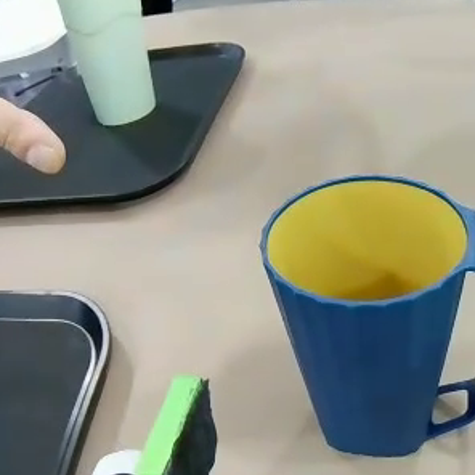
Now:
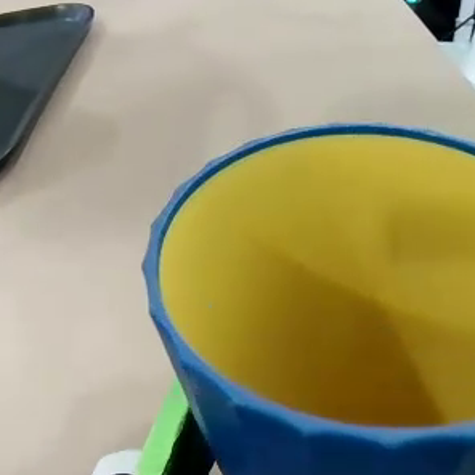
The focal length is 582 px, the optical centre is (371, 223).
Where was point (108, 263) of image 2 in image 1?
[254, 245]
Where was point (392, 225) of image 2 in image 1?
[397, 221]
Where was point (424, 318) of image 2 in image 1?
[416, 271]
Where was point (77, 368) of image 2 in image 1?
[229, 307]
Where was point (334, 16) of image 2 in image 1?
[441, 59]
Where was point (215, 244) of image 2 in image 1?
[308, 225]
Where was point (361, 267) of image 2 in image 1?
[384, 242]
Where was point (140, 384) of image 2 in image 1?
[269, 318]
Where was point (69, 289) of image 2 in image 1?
[227, 260]
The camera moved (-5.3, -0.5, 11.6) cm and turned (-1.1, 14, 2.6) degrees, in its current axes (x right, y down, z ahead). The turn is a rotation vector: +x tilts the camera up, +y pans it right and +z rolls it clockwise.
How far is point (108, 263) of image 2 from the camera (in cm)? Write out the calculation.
In image 1: (254, 245)
Lens distortion: too large to triangulate
Estimated depth ≈ 24.6 cm
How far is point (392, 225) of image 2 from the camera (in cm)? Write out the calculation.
In image 1: (397, 221)
Lens distortion: small
Corrected for the turn = (397, 221) rotated by (1.1, -14, -2.6) degrees = (253, 212)
Parallax in x = 253 - 392 = -139 px
Pixels from centre = 253 - 371 = -118 px
Depth = (focal length × move right - pixels from centre × move ahead) / parallax = (582 × (-5.3) - (-118) × 11.6) / (-139) = (-3084.6 - (-1368.8)) / (-139) = -1715.8 / (-139) = 12.3 cm
